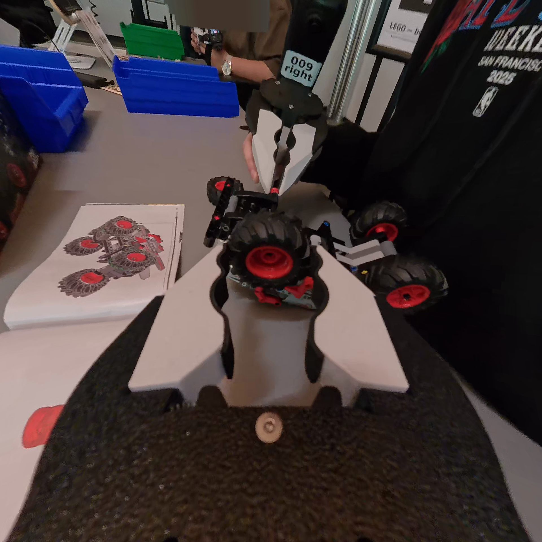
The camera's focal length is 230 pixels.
quick check: pixel column 34, row 421 or pixel column 392, row 180 closer to cam? pixel column 34, row 421
For this image, is the camera closer to pixel column 357, row 363 or not, when compared with pixel column 480, row 391? yes
Depth to pixel column 536, row 71, please. roughly 5.7 inches
Which is the more distant of pixel column 105, row 111 and pixel column 283, row 145? pixel column 105, row 111
Quick check: how far is pixel column 283, row 145 from pixel column 536, row 71? roughly 7.9 inches
